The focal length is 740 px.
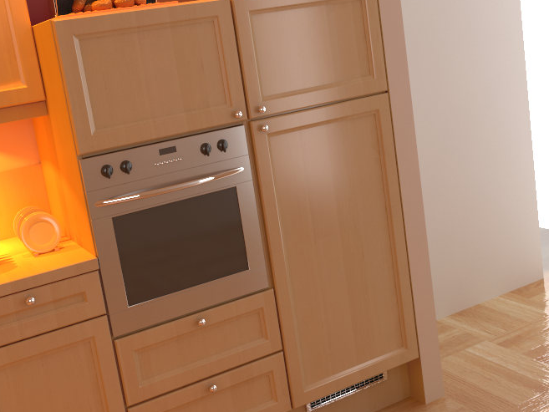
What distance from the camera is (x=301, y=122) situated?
2611 mm

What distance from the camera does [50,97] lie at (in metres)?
2.38

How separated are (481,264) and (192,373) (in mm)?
1998

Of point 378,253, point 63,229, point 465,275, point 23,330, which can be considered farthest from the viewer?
point 465,275

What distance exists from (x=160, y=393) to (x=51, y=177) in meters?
0.86

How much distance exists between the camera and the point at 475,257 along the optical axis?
155 inches

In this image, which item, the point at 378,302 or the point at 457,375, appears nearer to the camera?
the point at 378,302

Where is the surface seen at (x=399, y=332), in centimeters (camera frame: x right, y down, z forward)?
(49, 50, 297)

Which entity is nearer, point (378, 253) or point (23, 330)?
point (23, 330)

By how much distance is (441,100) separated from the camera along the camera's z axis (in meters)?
3.69

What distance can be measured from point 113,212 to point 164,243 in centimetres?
21

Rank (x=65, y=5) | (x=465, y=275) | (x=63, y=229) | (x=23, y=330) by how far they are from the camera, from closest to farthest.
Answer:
(x=23, y=330) < (x=65, y=5) < (x=63, y=229) < (x=465, y=275)

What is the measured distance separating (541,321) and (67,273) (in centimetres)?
242

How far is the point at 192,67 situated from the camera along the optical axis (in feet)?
7.85

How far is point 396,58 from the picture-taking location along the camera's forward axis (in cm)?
278

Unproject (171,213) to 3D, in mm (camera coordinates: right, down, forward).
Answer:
(-337, 25, 2422)

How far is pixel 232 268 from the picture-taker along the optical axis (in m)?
2.56

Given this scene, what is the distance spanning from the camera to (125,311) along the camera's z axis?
239cm

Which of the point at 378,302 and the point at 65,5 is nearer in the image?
the point at 65,5

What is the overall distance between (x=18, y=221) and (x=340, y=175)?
1154 millimetres

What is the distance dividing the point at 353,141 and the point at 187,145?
665 millimetres

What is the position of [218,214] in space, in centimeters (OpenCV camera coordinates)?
(-19, 3, 251)

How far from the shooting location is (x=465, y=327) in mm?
3735
